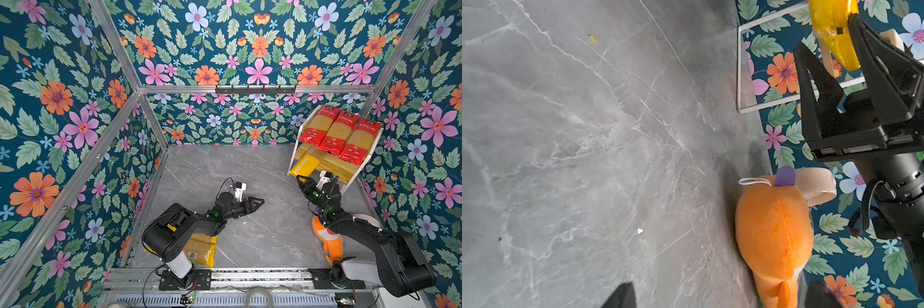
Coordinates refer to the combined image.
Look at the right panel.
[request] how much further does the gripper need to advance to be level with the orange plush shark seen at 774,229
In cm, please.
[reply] 18.5
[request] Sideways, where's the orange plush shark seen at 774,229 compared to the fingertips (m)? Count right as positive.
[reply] +0.059
